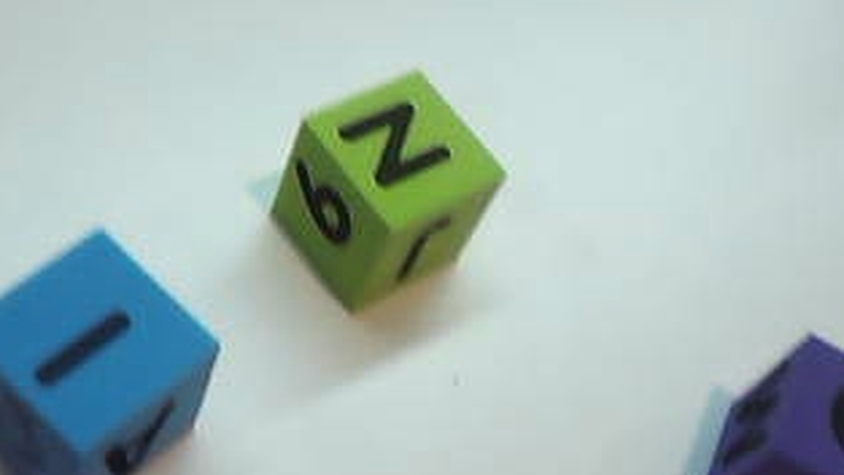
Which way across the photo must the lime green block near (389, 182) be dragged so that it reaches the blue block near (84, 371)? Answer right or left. left
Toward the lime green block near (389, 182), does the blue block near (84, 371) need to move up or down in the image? up
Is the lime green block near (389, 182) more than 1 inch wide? yes
